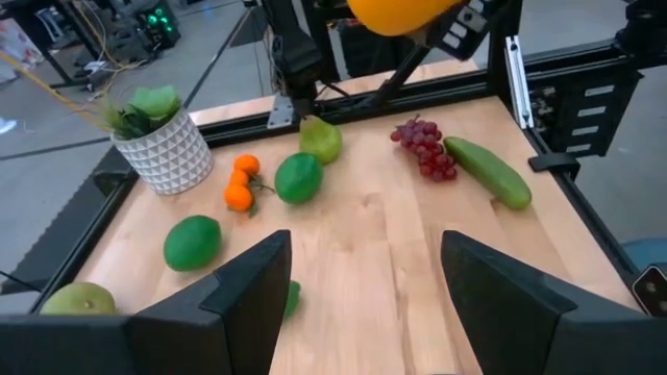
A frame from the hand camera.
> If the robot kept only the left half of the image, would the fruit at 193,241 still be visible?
yes
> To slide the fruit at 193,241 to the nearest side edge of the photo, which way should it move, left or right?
left
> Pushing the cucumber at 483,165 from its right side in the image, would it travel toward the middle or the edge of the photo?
the middle
